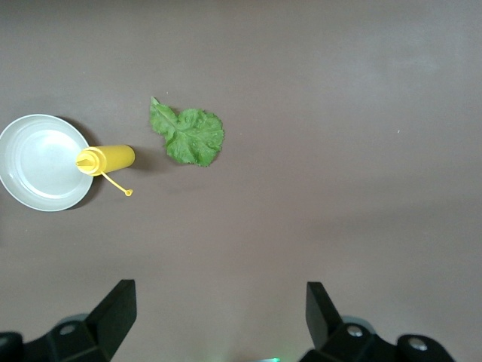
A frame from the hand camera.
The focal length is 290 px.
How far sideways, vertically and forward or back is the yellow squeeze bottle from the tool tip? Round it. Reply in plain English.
Travel 0.22 m to the left, 0.06 m up and 0.31 m forward.
